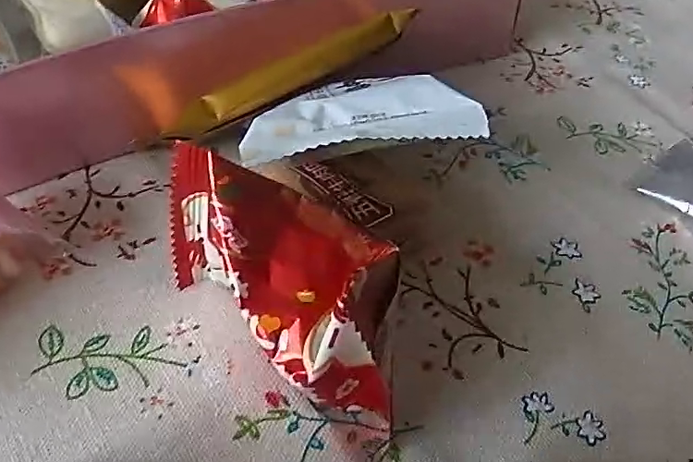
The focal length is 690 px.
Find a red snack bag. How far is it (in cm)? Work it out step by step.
Location: (285, 284)
Edge pixels: (252, 338), (330, 207)
Size in the image = √((330 - 252)² + (338 - 207)²) = 152 px
Real size ≈ 3.3 cm
Distance from the camera = focal length · real size / size in the image = 690 · 3.3 / 152 = 15.0 cm
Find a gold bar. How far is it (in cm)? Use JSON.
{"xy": [303, 71], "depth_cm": 20.2}
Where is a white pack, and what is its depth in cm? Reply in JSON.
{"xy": [368, 117], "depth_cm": 16.8}
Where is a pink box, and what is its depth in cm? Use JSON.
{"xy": [54, 108], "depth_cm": 20.3}
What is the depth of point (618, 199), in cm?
21.4
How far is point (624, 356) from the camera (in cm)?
17.4
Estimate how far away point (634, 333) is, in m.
0.18
